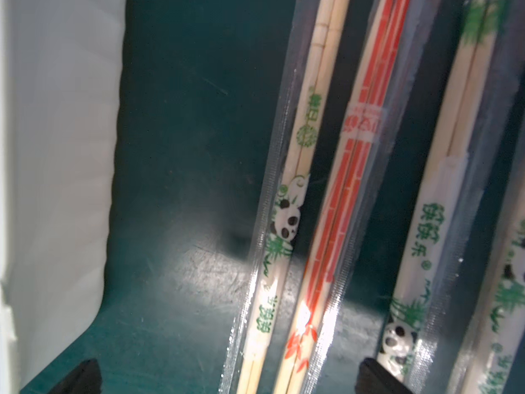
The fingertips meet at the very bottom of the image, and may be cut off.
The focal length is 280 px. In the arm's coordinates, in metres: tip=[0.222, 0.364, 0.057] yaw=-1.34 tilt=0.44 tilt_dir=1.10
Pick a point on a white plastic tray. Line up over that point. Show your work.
White plastic tray: at (56, 27)
Spot straight below the gripper: (254, 321)
Error right in the picture: about -0.056 m
Error up in the picture: about 0.108 m
Picture right, in the arm's axes = (cos(yaw), sin(yaw)) = (cos(-1.34), sin(-1.34)) = (0.229, -0.973)
Picture up, in the arm's axes = (-sin(yaw), cos(yaw)) = (0.973, 0.229)
Move = error right * picture right + error up * picture up = -0.056 * (0.229, -0.973) + 0.108 * (0.973, 0.229) = (0.092, 0.079) m
Goal = tip + move = (0.222, 0.364) + (0.092, 0.079) = (0.314, 0.443) m
Length of the move = sqrt(0.092^2 + 0.079^2) = 0.121 m
Lined up to begin with (within 0.02 m)? 0.121 >= 0.02, so no
